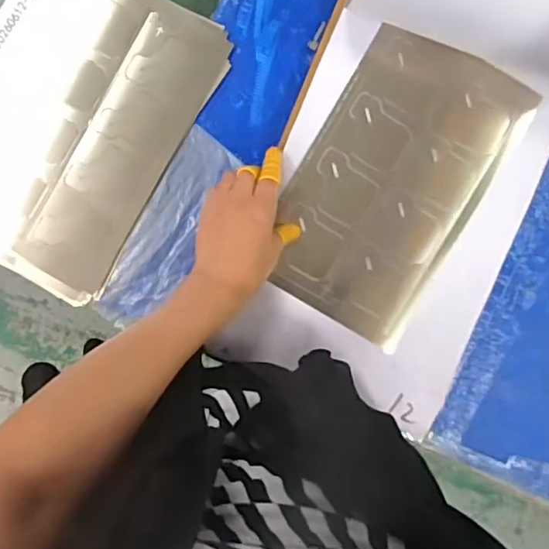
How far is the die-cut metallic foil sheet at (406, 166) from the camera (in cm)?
55.8
